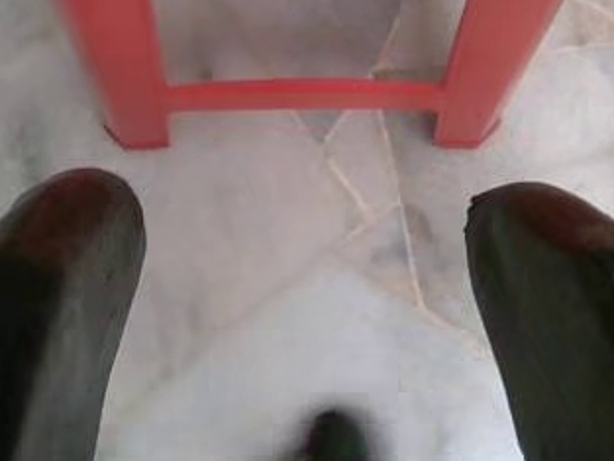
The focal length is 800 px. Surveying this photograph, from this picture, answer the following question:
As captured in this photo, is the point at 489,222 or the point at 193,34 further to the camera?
the point at 193,34

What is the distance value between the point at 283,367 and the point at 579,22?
40.2 cm

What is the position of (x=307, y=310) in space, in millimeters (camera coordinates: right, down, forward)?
(-1, 67, 677)

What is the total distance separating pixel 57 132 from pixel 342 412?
1.125ft

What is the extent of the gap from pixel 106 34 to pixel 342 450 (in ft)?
1.297

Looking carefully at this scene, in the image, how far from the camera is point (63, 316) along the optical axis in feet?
0.226

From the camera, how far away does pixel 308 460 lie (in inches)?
26.20

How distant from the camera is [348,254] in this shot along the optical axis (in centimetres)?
68.2

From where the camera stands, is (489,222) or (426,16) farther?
(426,16)

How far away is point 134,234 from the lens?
100 mm

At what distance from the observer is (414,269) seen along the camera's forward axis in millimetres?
682

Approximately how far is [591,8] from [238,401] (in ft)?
1.523

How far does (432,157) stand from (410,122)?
1.42 inches

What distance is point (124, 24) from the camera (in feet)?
1.396

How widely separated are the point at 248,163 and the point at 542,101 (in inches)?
10.42

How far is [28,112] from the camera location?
27.22 inches

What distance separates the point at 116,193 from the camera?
94 millimetres

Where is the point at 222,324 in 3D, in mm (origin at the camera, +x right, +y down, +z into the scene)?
(-72, 78, 675)

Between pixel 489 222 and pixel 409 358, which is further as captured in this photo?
pixel 409 358

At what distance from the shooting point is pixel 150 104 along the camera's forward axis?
56.2 cm

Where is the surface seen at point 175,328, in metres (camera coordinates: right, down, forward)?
(-0.111, 0.082, 0.674)
